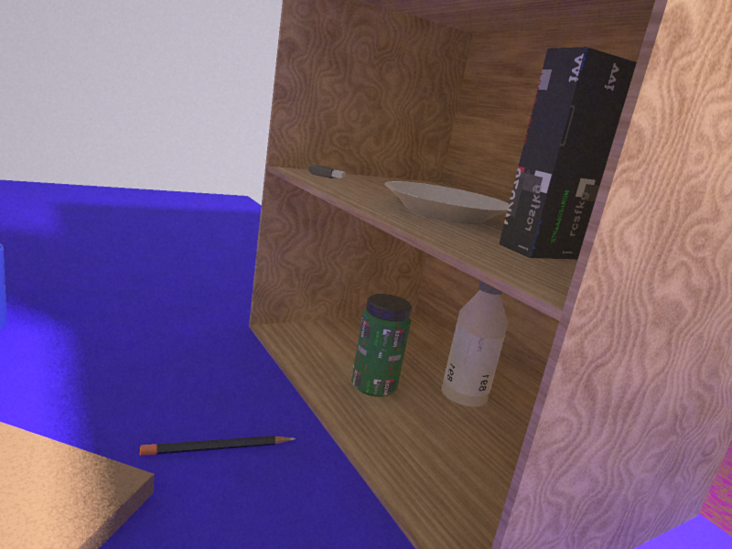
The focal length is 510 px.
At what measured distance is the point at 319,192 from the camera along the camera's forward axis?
57.2 cm

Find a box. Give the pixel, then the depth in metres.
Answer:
(565, 151), 0.400 metres

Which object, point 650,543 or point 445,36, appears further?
point 445,36

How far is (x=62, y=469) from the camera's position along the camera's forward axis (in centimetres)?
42.2

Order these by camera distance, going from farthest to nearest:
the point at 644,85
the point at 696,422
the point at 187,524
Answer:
1. the point at 696,422
2. the point at 187,524
3. the point at 644,85

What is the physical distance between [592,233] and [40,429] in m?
0.515

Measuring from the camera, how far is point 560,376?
31.3 cm

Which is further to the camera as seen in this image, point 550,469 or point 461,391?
point 461,391

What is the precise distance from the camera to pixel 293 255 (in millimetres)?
775

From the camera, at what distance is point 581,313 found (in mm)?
301

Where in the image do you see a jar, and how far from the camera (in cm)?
[382,345], 61.2 cm

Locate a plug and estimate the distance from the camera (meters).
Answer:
(326,172), 0.689 meters

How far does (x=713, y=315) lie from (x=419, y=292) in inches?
22.13

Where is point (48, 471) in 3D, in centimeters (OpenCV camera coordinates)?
(-25.8, 16.0, 41.8)

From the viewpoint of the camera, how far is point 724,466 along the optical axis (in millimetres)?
2189

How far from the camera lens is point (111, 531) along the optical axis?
392mm

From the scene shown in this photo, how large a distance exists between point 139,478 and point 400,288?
55.6 centimetres

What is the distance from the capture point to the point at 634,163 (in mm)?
278

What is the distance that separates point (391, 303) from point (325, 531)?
0.270 m

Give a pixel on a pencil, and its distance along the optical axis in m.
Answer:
(211, 445), 0.503 m

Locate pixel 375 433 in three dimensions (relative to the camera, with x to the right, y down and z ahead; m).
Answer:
(0.011, 0.175, 0.567)
